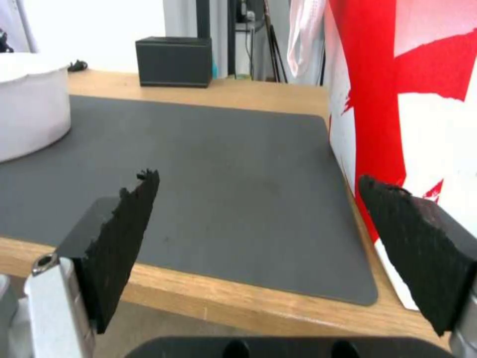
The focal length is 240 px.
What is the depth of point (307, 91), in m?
0.717
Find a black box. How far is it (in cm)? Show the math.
Position in the image: (169, 61)
Endpoints: (138, 61), (212, 62)
Size in the image = √((212 − 138)² + (62 − 61)²) = 74 px
True size ≈ 21.2 cm
Depth = focal length × true size / size in the image = 240 × 21.2 / 74 = 68.8 cm
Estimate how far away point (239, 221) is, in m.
0.293
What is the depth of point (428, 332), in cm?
19.6
